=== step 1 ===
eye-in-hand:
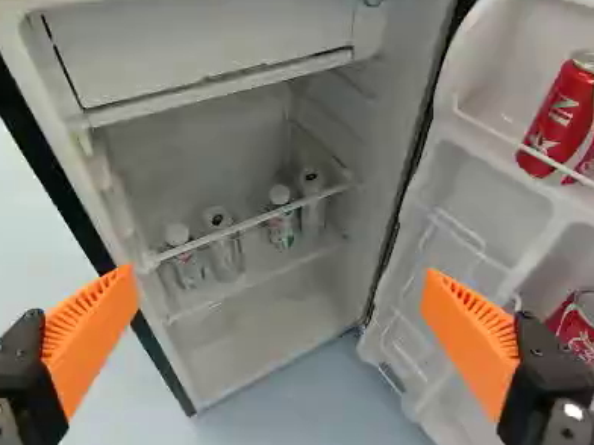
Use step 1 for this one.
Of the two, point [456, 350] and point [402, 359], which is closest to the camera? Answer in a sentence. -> The closer one is point [456, 350].
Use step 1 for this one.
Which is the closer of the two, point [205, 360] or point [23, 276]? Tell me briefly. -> point [205, 360]
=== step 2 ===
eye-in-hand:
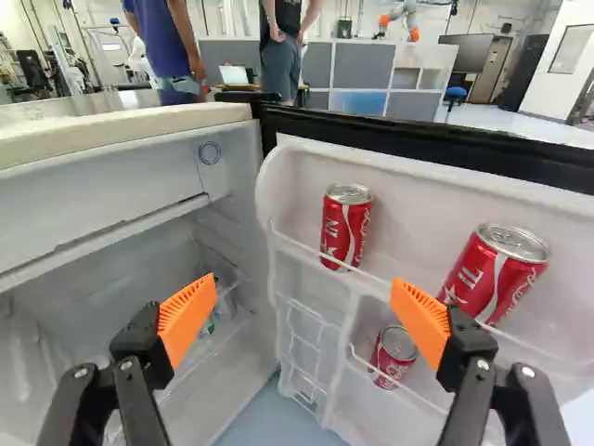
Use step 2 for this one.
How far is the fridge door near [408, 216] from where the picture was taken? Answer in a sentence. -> It's roughly 26.2 centimeters from the lens.
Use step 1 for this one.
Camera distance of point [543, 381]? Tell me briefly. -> Around 11.4 centimeters.
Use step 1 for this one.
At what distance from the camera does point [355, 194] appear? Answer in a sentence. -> I'd say 70.3 centimeters.
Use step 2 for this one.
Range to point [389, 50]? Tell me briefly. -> About 294.1 centimeters.
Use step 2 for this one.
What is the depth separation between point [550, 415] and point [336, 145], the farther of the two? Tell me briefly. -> Something like 19.4 centimeters.
